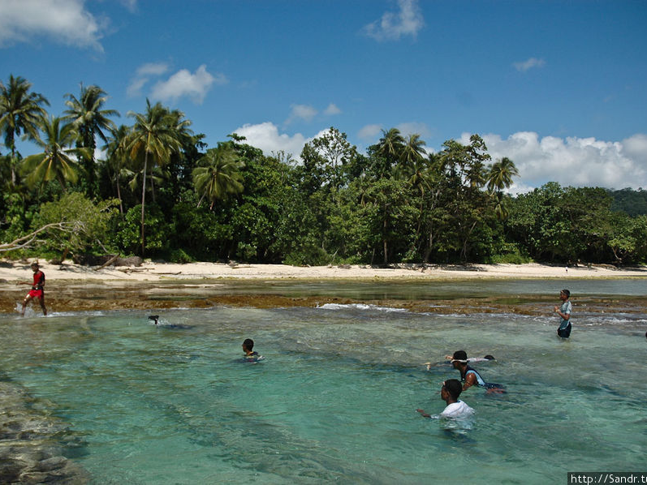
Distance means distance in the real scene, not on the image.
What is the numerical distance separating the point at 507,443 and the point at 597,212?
53.4 meters

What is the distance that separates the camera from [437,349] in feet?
40.8

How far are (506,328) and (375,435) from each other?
10.1 meters

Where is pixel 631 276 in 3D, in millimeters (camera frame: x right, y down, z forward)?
(32950, 3688, 49107)

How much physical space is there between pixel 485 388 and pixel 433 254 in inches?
1674

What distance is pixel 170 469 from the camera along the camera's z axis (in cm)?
581

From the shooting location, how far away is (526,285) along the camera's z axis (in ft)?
117

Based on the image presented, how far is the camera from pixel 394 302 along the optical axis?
22.0 metres

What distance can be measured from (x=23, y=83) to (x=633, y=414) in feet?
154

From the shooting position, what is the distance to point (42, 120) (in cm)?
3924

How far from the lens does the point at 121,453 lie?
20.4 feet

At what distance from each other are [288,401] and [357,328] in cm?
732

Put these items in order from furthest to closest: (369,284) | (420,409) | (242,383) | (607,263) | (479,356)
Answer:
1. (607,263)
2. (369,284)
3. (479,356)
4. (242,383)
5. (420,409)

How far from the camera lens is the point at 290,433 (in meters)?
7.04

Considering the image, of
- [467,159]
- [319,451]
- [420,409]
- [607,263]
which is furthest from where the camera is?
[607,263]

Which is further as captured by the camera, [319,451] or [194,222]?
[194,222]

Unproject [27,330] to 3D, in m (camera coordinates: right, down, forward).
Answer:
(-8.87, 2.64, 14.18)

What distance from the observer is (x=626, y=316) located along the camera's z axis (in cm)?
1815

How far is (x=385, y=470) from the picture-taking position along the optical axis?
582 centimetres

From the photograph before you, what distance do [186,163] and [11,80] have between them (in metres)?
15.8

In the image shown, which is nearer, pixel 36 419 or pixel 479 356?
pixel 36 419

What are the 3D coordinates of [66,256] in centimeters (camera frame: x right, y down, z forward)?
(-1926, 106, 3552)

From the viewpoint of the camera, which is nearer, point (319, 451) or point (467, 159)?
point (319, 451)
